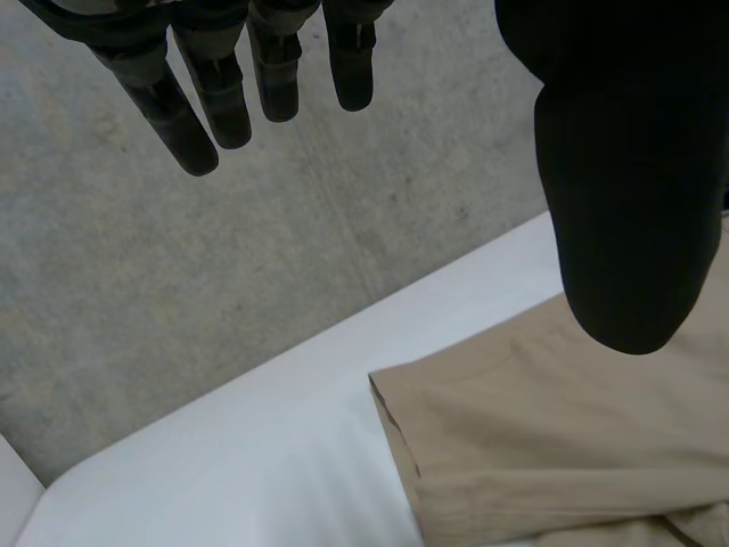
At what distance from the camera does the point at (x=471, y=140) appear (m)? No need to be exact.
0.78 m

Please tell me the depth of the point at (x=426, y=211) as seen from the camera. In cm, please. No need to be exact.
78 cm

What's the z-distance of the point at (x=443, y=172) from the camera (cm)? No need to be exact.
78 cm

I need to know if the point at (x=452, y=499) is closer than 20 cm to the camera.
no

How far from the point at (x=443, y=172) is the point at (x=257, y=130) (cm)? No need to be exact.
32 cm

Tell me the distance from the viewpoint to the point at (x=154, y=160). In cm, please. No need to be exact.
62 cm

